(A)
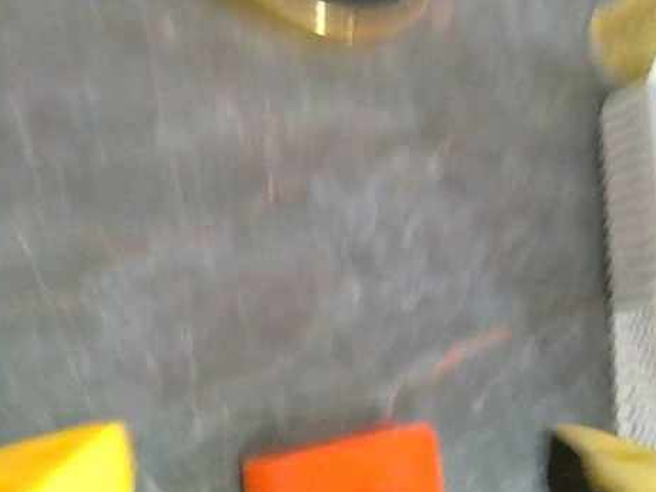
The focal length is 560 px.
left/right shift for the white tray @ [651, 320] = right: 16.8 centimeters
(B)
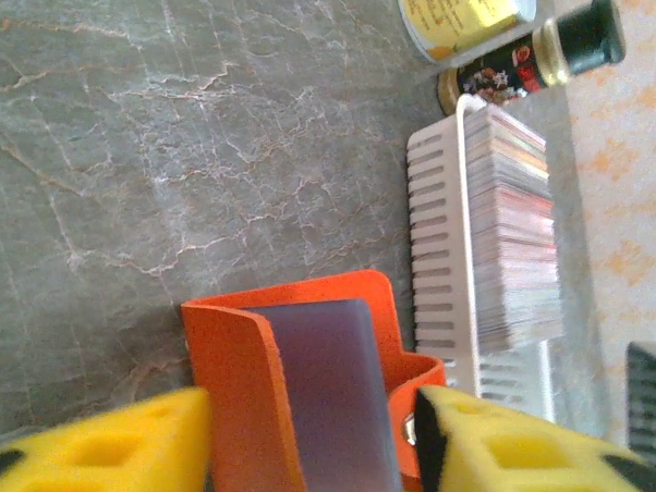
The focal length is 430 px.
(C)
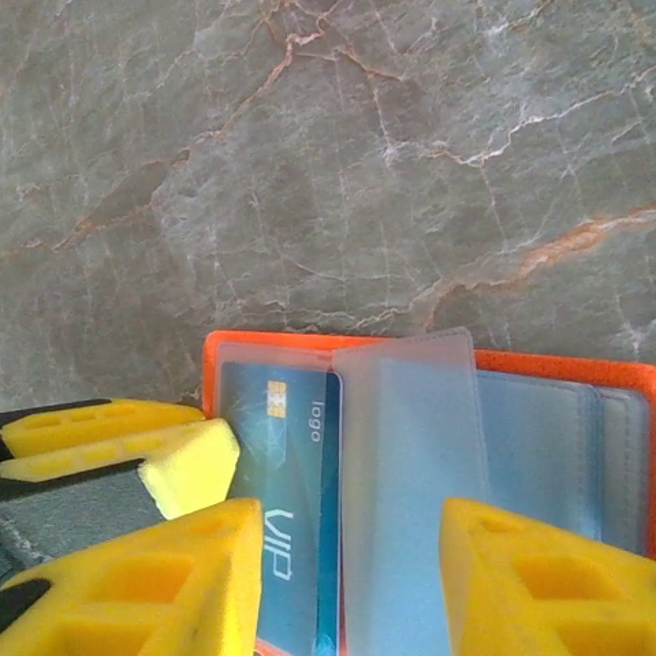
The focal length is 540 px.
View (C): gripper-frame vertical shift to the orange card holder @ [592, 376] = up: 0.9 centimeters
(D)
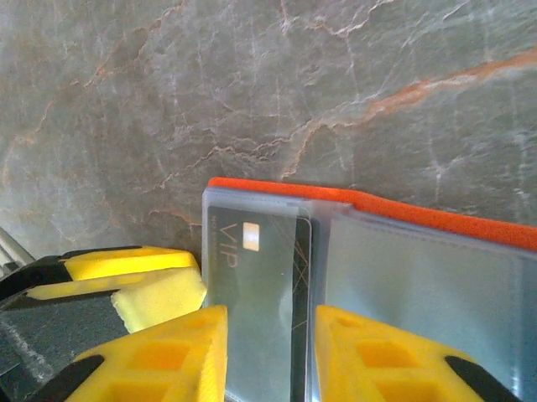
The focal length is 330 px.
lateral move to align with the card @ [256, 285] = left: 0.7 centimeters
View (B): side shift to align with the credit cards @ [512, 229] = right: 10.6 centimeters
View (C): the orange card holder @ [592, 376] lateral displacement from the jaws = right: 5.4 centimeters
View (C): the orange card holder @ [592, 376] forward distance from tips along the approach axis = 3.4 centimeters
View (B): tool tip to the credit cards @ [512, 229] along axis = 14.1 centimeters
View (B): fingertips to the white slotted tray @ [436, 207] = 17.5 centimeters
